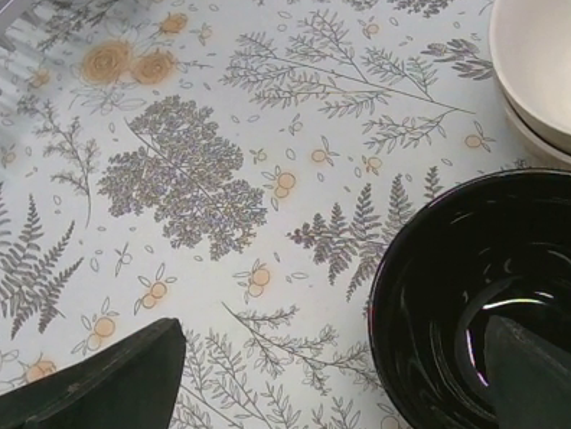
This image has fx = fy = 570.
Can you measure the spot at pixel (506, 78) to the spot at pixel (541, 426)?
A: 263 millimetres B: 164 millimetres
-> B
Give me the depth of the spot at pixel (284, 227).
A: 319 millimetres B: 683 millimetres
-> A
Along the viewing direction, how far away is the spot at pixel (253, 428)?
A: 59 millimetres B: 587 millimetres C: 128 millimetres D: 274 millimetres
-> D
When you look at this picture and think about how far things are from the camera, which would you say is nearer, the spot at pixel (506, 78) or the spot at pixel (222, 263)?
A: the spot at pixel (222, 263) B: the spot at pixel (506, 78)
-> B
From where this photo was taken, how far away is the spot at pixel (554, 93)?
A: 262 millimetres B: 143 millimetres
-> A
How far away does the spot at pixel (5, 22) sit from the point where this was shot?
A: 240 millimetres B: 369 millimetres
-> B
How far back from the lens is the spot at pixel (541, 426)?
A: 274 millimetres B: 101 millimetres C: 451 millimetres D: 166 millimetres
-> B
